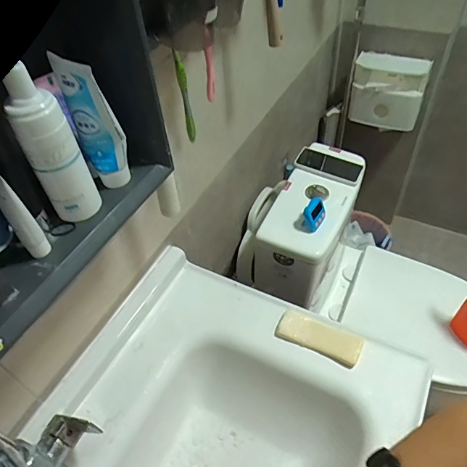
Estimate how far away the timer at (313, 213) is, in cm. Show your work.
Opposite edges: (322, 201), (304, 228)
Physical size ≈ 7.0 cm
Apparent size = √((322 − 304)² + (228 − 201)²) = 32 px
Focal length ≈ 410 px
Depth = focal length × physical size / apparent size = 410 × 7.0 / 32 = 89.7 cm
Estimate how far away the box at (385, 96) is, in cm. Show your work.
Opposite edges: (351, 87), (423, 98)
Physical size ≈ 23.4 cm
Apparent size = √((423 − 351)² + (98 − 87)²) = 73 px
Depth = focal length × physical size / apparent size = 410 × 23.4 / 73 = 131.4 cm
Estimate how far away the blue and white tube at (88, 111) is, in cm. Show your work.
Opposite edges: (50, 51), (118, 188)
Physical size ≈ 15.5 cm
Apparent size = √((118 − 50)² + (188 − 51)²) = 153 px
Depth = focal length × physical size / apparent size = 410 × 15.5 / 153 = 41.5 cm
